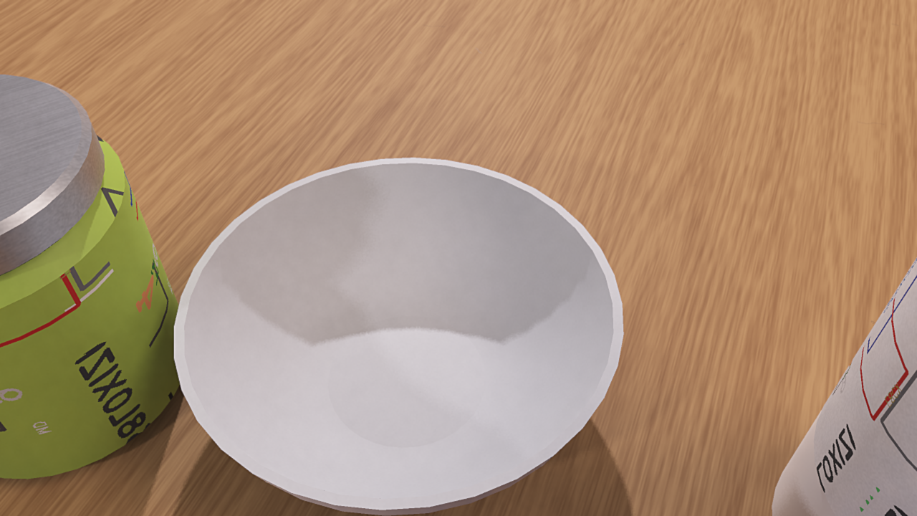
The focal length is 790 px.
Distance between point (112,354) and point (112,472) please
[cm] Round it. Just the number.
5
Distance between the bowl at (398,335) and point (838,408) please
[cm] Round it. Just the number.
15
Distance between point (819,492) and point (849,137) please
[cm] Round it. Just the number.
22
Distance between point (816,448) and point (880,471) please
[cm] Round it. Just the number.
3
